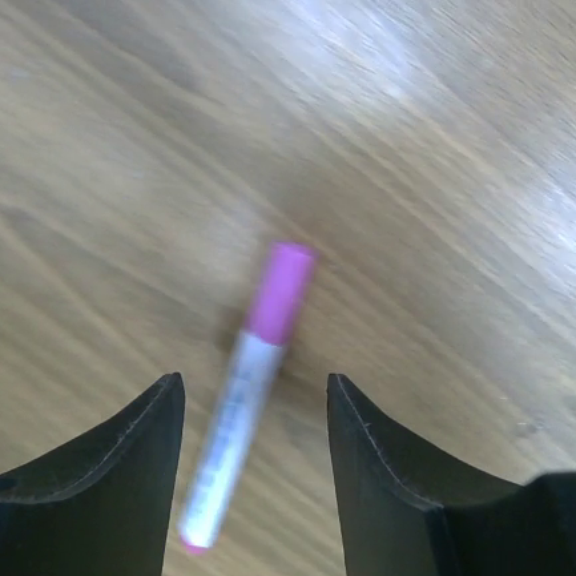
To grasp the pink cap seen at <290, 262>, the jaws have to slide right.
The pink pen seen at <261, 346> sits 1 inch from the gripper's fingertips.
